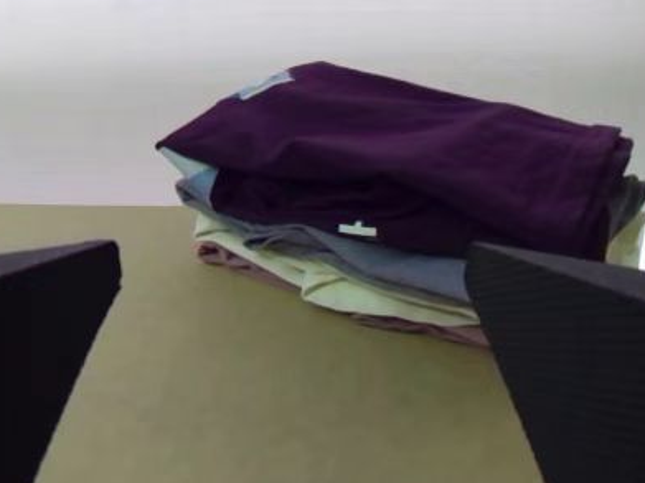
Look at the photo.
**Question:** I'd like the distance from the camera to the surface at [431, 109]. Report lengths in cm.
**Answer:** Roughly 38.3 cm from the viewpoint.

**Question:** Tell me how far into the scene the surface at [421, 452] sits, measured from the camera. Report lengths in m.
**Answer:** The surface at [421, 452] sits about 0.263 m away.

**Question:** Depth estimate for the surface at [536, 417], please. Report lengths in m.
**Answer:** Roughly 0.086 m.

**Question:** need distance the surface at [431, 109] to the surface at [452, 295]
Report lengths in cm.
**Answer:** I get 14.3 cm.

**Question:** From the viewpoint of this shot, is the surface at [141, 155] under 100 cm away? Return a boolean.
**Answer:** True

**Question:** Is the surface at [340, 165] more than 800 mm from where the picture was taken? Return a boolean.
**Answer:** False

